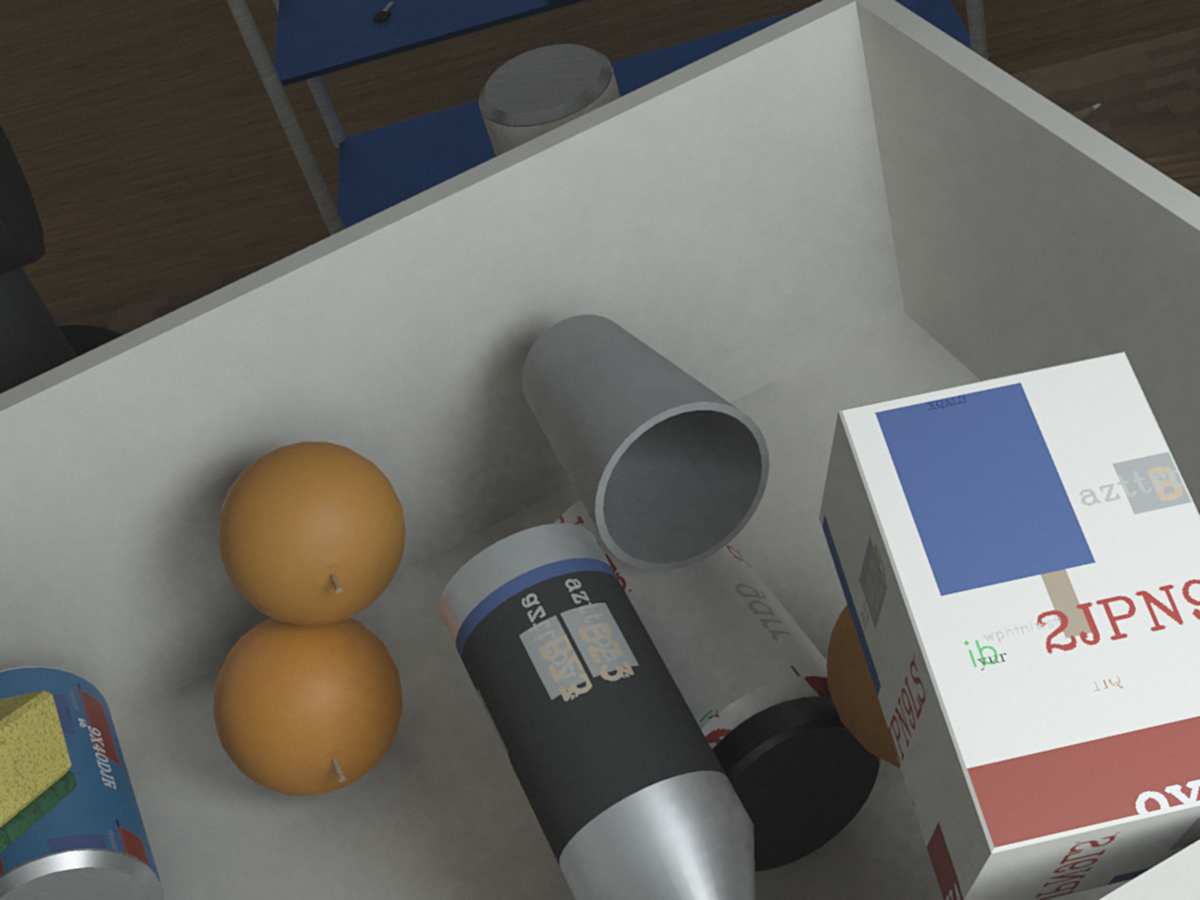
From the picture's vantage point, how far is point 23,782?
1.656ft

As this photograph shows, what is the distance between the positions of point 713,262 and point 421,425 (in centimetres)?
14.5

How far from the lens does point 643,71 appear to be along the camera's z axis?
2366 mm

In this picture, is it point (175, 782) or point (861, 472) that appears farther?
point (175, 782)

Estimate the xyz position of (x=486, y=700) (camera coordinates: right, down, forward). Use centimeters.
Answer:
(-3.7, 8.2, 54.0)

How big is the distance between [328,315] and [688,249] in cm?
15.9

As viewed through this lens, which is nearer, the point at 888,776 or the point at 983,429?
the point at 983,429

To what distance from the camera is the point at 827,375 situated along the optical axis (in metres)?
0.766

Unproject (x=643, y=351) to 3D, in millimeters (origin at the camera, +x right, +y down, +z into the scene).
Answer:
(16, -36, 613)

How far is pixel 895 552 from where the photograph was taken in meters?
0.410

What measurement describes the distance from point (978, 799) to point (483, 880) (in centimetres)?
28.2

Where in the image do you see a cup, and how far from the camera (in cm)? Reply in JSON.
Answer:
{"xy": [664, 470], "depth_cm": 63.4}

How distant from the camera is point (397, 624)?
28.36 inches

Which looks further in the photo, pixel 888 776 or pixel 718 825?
pixel 888 776

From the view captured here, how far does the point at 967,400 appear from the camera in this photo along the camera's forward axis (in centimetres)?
43.2

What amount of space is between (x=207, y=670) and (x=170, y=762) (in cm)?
4.7

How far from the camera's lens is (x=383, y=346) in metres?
0.670

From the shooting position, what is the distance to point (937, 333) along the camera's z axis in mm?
759
